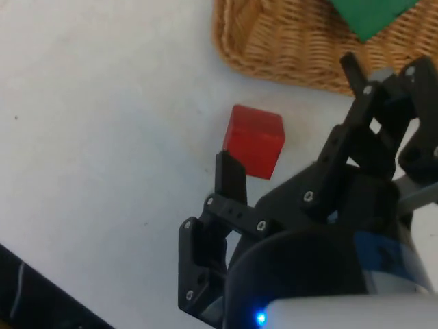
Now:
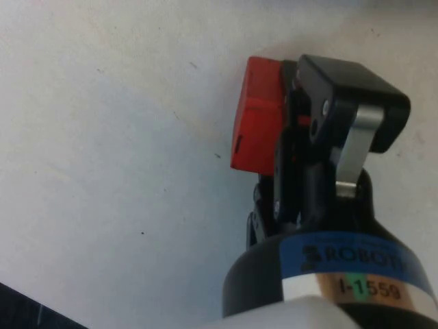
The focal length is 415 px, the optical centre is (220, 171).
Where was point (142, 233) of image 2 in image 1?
[145, 224]
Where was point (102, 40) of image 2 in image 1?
[146, 92]
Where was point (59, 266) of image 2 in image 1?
[76, 249]
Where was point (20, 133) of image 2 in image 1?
[77, 145]
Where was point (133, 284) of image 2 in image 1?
[130, 267]
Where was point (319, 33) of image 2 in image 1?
[274, 101]
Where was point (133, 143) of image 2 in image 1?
[152, 158]
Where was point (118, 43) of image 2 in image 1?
[156, 95]
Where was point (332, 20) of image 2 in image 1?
[282, 94]
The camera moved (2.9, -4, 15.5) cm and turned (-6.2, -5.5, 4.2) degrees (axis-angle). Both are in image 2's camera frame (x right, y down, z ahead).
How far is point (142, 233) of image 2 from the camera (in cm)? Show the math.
Match in image 1: (145, 224)
Lens distortion: small
Corrected for the turn = (145, 224) rotated by (6.2, 5.5, -4.2) degrees = (188, 182)
Parallax in y = 182 - 233 = -51 px
Pixels from centre = 182 - 171 = 11 px
Depth = (focal length · move down - pixels from centre · move ahead) / parallax = (415 · (-4) - 11 · 15.5) / (-51) = (-1660 - 170.5) / (-51) = -1830.5 / (-51) = 35.9 cm
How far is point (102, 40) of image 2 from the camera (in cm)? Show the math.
Match in image 1: (146, 92)
Lens distortion: small
Corrected for the turn = (146, 92) rotated by (6.2, 5.5, -4.2) degrees = (178, 50)
Parallax in x = 178 - 102 = 76 px
Pixels from centre = 178 - 220 = -42 px
Depth = (focal length · move right - pixels from centre · move ahead) / parallax = (415 · 2.9 - (-42) · 15.5) / 76 = (1203.5 - (-651)) / 76 = 1854.5 / 76 = 24.4 cm
